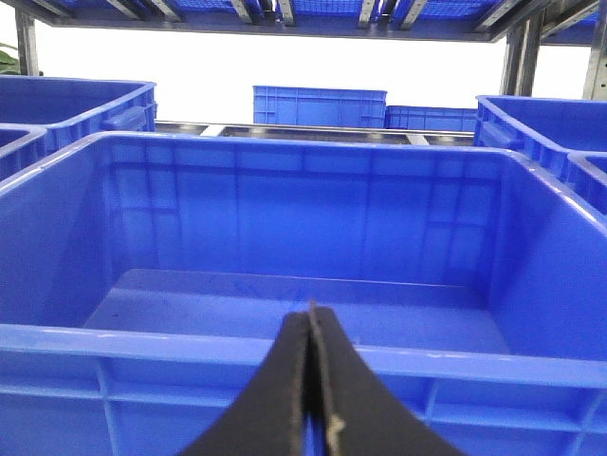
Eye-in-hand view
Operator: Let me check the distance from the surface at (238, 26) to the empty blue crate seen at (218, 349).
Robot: roughly 205.5 cm
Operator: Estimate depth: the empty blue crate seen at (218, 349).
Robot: roughly 19.0 cm
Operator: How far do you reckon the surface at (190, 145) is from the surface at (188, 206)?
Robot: roughly 6.8 cm
